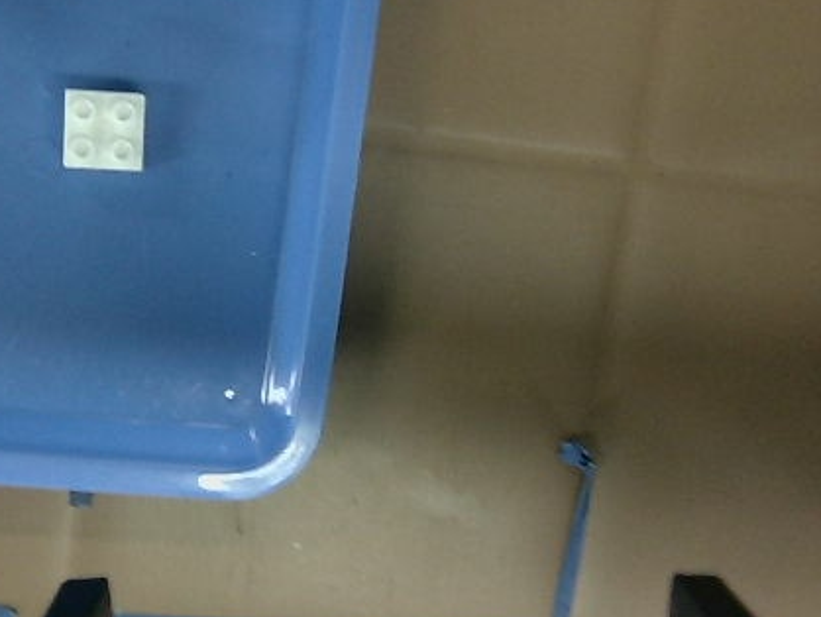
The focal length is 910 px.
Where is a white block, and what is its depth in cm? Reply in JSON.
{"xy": [103, 118], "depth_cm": 37.3}
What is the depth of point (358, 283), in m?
0.417
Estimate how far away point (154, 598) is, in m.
0.422
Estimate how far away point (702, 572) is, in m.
0.458
